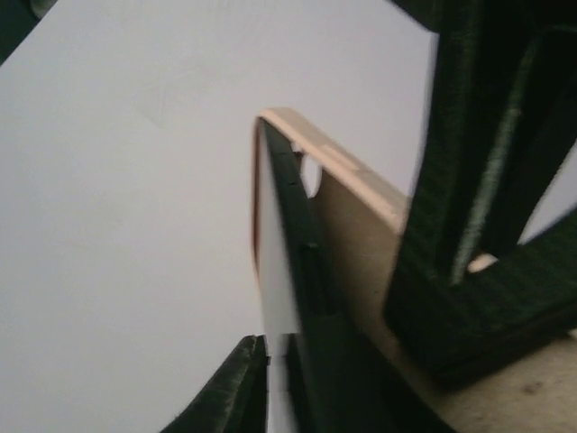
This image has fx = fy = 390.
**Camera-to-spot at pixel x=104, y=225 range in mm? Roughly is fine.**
456 millimeters

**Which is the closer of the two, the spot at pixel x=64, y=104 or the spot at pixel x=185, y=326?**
the spot at pixel x=185, y=326

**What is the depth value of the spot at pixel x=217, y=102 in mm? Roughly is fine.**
440 millimeters

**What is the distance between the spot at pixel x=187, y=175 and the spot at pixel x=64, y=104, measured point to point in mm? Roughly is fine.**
192 millimeters

